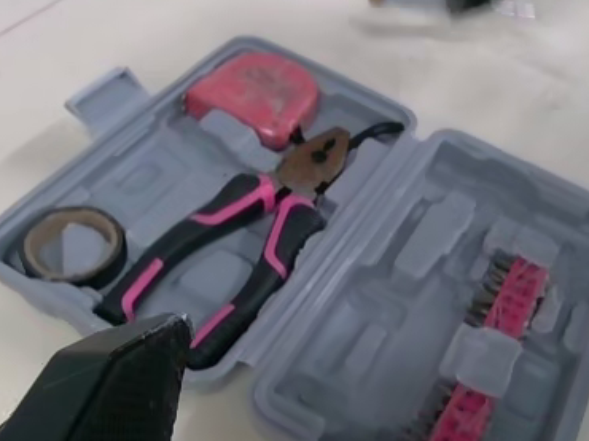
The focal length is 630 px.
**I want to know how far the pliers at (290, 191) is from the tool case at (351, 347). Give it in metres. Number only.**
0.086

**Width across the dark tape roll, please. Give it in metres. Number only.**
0.044

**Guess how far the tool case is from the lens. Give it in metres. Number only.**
0.263

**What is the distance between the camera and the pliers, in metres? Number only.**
0.302

